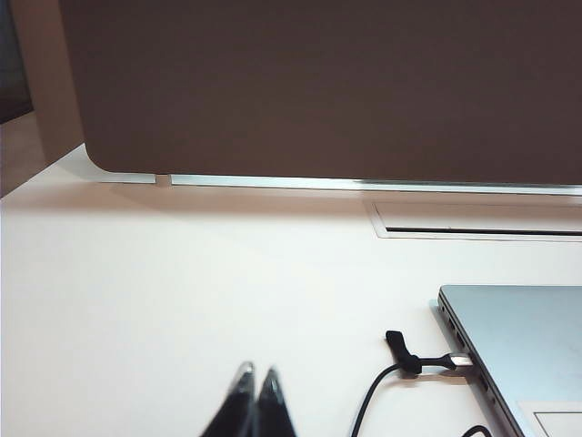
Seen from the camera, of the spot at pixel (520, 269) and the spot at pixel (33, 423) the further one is the spot at pixel (520, 269).
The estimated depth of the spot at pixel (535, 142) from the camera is 603 mm.
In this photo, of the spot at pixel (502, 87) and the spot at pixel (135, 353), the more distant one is the spot at pixel (502, 87).
